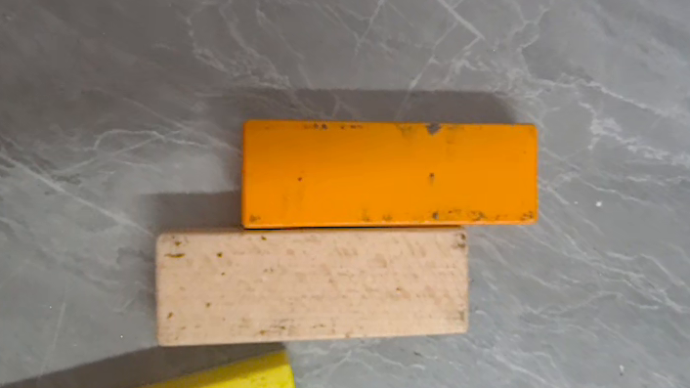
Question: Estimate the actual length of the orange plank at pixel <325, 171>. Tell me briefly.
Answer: I'd say 8.5 centimeters.

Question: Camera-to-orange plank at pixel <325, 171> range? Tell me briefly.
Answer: Looks like 18.6 centimeters.

